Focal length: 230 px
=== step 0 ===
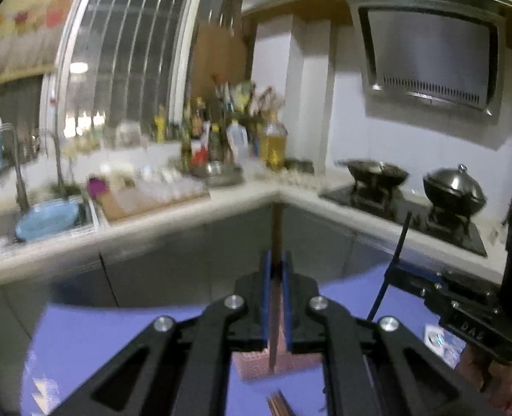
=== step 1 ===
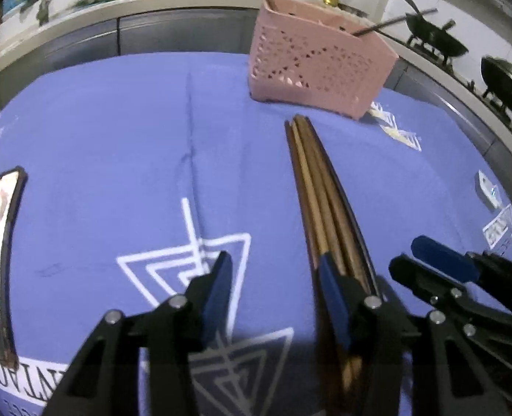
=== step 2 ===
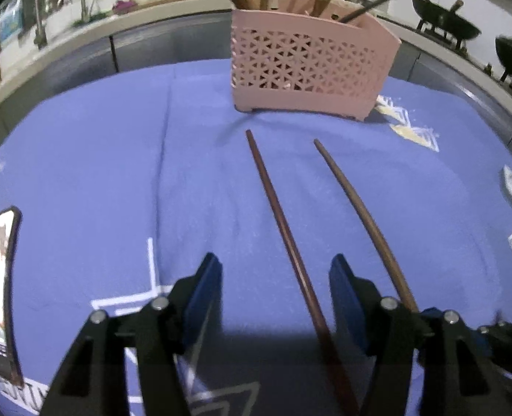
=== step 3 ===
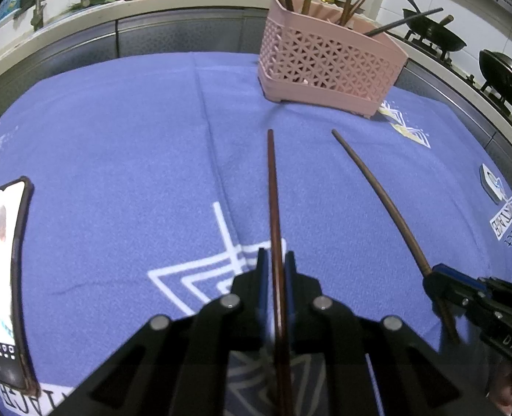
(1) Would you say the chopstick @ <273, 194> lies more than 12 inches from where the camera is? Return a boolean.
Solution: false
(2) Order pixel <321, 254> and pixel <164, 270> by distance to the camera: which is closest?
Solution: pixel <164, 270>
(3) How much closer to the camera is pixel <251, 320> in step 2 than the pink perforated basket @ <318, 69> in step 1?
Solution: 3.6 inches
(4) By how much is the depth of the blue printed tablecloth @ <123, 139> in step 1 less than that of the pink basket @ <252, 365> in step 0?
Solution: 4.6 inches
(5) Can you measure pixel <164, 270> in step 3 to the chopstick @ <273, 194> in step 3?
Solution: 3.4 inches
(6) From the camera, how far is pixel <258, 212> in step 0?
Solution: 37.8 inches
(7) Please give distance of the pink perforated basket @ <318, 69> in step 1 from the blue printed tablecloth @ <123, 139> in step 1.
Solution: 8.0 inches
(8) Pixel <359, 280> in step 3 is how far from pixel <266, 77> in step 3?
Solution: 8.3 inches
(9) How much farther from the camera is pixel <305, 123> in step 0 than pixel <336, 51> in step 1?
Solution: 44.2 inches
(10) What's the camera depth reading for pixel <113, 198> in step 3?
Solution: 5.2 inches
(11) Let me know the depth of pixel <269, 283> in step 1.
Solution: 5.0 inches
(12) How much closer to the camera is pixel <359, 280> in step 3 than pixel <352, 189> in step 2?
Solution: 1.2 inches
